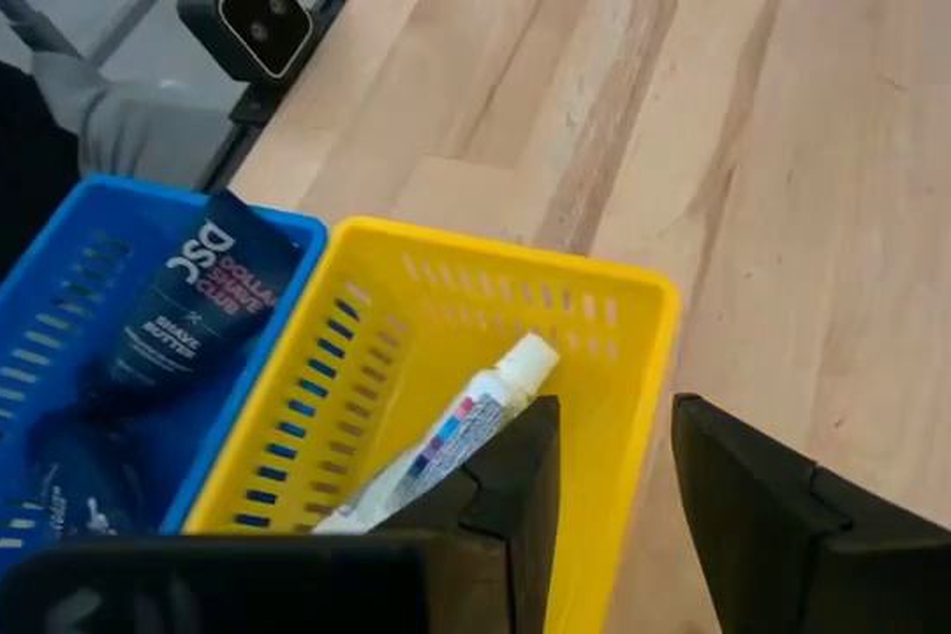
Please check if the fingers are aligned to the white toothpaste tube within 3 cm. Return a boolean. false
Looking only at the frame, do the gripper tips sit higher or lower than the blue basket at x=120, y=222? lower
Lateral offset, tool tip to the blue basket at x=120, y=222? left: 18.0 cm
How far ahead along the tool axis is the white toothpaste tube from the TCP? approximately 7.2 cm
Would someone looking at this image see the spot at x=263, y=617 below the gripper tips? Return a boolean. true
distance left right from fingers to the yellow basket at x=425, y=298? left: 6.0 cm
